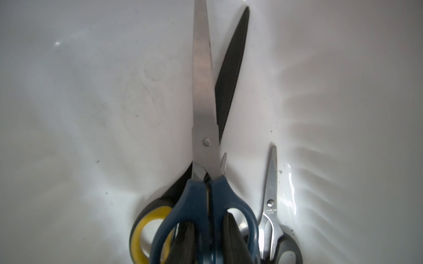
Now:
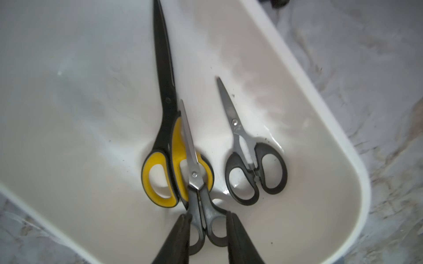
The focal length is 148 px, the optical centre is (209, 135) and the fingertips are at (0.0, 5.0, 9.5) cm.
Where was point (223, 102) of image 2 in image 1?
[266, 175]
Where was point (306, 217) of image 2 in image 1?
out of view
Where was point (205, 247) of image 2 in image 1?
out of view
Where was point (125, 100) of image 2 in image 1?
[146, 119]
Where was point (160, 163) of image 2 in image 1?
[163, 218]
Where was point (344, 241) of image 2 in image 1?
out of view
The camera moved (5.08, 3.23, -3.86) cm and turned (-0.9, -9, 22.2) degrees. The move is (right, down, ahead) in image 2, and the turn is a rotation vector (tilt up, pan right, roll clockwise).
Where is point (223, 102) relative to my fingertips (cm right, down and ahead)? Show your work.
In image 1: (266, 175)
Lens distortion: small
With the camera's turn undone = (266, 175) rotated by (0.9, 9, -22.2) degrees = (306, 145)
Shift in x = 306 - 223 = 83 px
Pixels from centre = 306 - 209 = 97 px
Depth = (focal length * move right - pixels from centre * move ahead) / shift = (148 * 5.08 - 97 * (-3.86)) / 83 = (751.84 - (-374.42)) / 83 = 1126.26 / 83 = 13.6 cm
Right of the camera ≈ 1.3 cm
Down from the camera ≈ -2.8 cm
From the fingertips = (right, down, depth) - fingertips = (1.3, -2.8, 13.6) - (0.0, 5.0, 9.5) = (1.3, -7.8, 4.1) cm
Would closing now pinch that exact spot? no
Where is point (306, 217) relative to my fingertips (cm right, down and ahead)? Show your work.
In image 1: out of view, so can't triangulate
Depth ≈ 11.6 cm
Right of the camera ≈ 7.6 cm
Down from the camera ≈ 6.0 cm
From the fingertips = (right, down, depth) - fingertips = (7.6, 6.0, 11.6) - (0.0, 5.0, 9.5) = (7.6, 1.0, 2.1) cm
Would closing now pinch that exact spot? no
